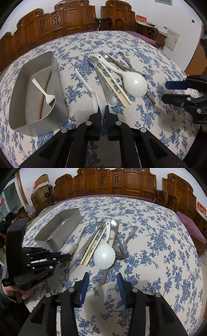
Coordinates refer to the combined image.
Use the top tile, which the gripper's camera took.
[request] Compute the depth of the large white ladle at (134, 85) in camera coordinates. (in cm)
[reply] 15.4
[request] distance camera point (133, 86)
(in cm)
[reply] 15.4
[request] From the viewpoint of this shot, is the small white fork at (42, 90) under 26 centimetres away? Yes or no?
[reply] Yes.
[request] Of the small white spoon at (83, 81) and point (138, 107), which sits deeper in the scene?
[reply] small white spoon at (83, 81)
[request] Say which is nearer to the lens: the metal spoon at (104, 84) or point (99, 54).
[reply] metal spoon at (104, 84)
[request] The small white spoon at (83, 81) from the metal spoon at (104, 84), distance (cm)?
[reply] 4.9
